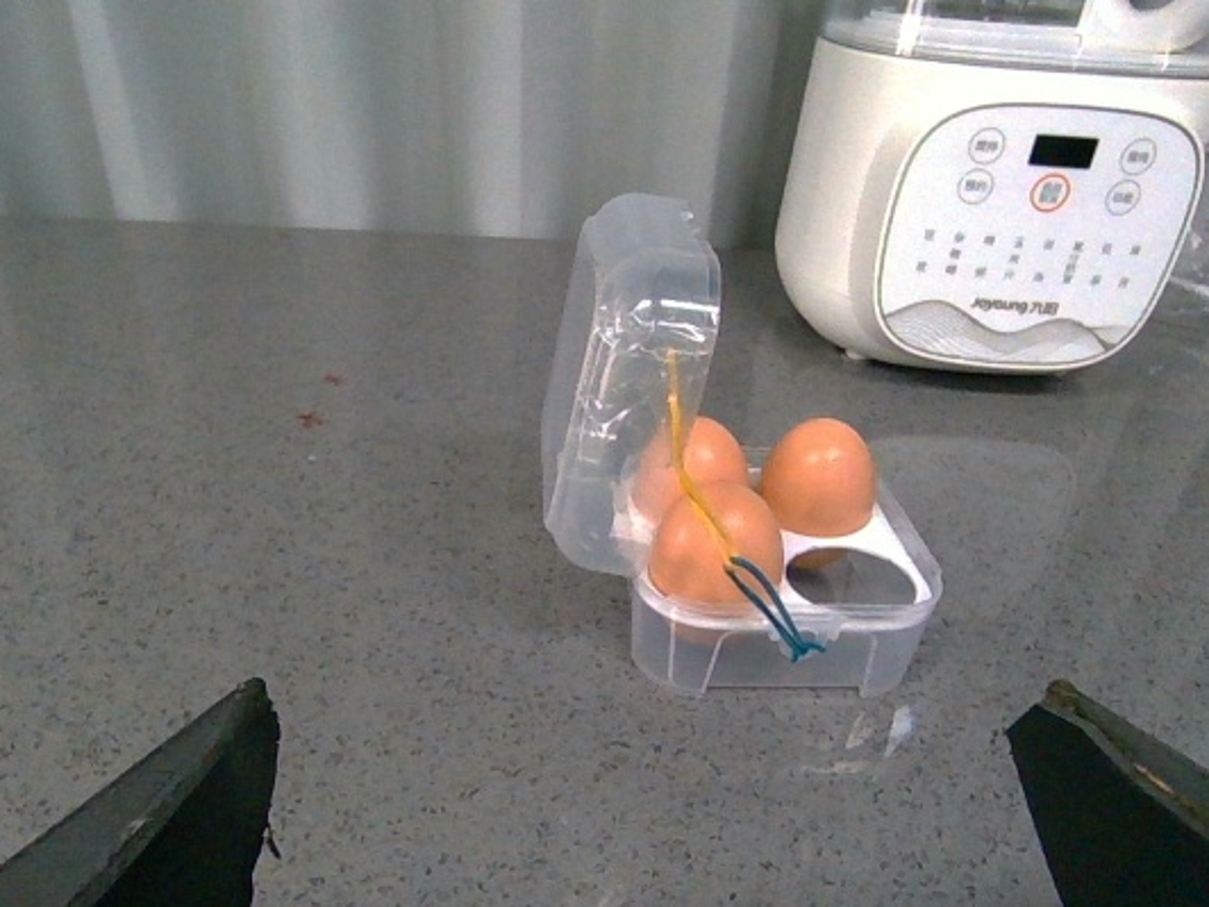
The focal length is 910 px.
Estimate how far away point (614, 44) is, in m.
0.670
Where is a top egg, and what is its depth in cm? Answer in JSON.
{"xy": [821, 480], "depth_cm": 31.1}
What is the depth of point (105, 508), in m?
0.370
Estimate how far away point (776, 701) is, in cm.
29.1
